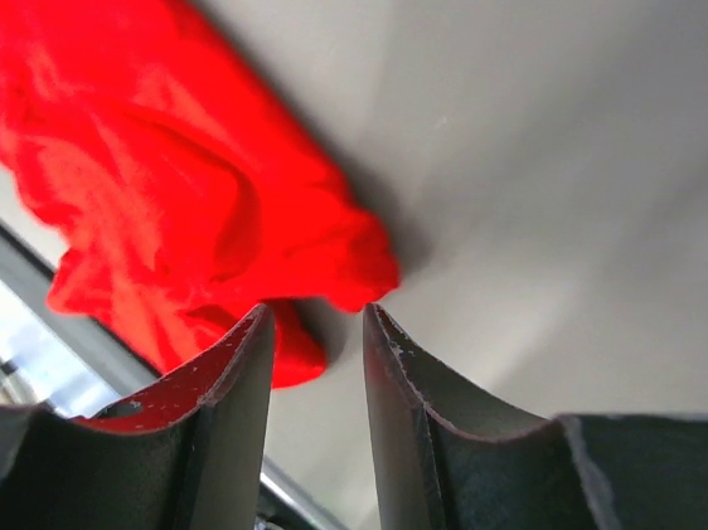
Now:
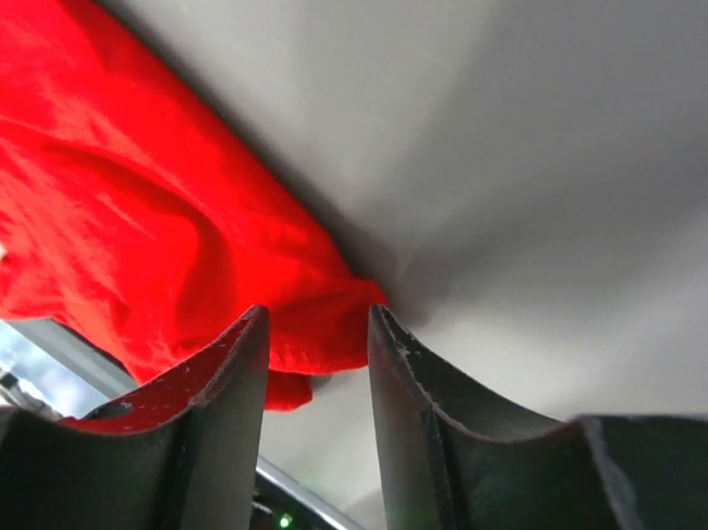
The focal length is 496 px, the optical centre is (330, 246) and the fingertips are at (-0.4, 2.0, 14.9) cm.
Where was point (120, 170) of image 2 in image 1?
[178, 134]
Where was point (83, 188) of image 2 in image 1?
[149, 148]
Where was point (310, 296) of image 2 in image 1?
[324, 233]
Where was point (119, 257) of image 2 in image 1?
[168, 212]
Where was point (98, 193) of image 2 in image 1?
[160, 152]
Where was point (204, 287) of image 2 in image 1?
[235, 233]
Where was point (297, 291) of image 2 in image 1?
[313, 229]
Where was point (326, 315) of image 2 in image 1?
[337, 246]
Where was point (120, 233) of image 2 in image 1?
[172, 187]
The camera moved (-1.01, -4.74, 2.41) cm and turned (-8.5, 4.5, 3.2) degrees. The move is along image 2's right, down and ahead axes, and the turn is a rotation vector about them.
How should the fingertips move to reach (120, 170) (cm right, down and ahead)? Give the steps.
Same point in image 1: (178, 134)
Lens distortion: small
Corrected for the turn = (178, 134) rotated by (8.5, -4.5, -3.2) degrees = (117, 59)
Shift in y = 59 − 170 = -111 px
Pixels from centre = 59 − 246 = -187 px
Depth = (focal length × move down − pixels from centre × move ahead) ÷ shift = (496 × (-4.74) − (-187) × 2.41) ÷ (-111) = (-2351.04 − (-450.67)) ÷ (-111) = -1900.37 ÷ (-111) = 17.1 cm
Right of the camera = (x − centre x) × depth ÷ focal length = (120 − 330) × 17.1 ÷ 496 = -7.2 cm
Down from the camera = (y − centre y) × depth ÷ focal length = (170 − 246) × 17.1 ÷ 496 = -2.6 cm
Offset = (right, down, depth) − fingertips = (-7.2, -2.6, 17.1) − (-0.4, 2.0, 14.9) = (-6.8, -4.6, 2.2) cm
Between the fingers? no
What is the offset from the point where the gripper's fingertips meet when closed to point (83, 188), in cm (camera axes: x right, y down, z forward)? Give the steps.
Same point in image 1: (149, 148)
Lens distortion: small
Corrected for the turn = (149, 148) rotated by (8.5, -4.5, -3.2) degrees = (87, 76)
Shift in y = 76 − 188 = -112 px
Pixels from centre = 76 − 246 = -170 px
Depth = (focal length × move down − pixels from centre × move ahead) ÷ shift = (496 × (-4.74) − (-170) × 2.41) ÷ (-112) = (-2351.04 − (-409.7)) ÷ (-112) = -1941.34 ÷ (-112) = 17.3 cm
Right of the camera = (x − centre x) × depth ÷ focal length = (83 − 330) × 17.3 ÷ 496 = -8.6 cm
Down from the camera = (y − centre y) × depth ÷ focal length = (188 − 246) × 17.3 ÷ 496 = -2.0 cm
Offset = (right, down, depth) − fingertips = (-8.6, -2.0, 17.3) − (-0.4, 2.0, 14.9) = (-8.2, -4.0, 2.4) cm
Between the fingers? no
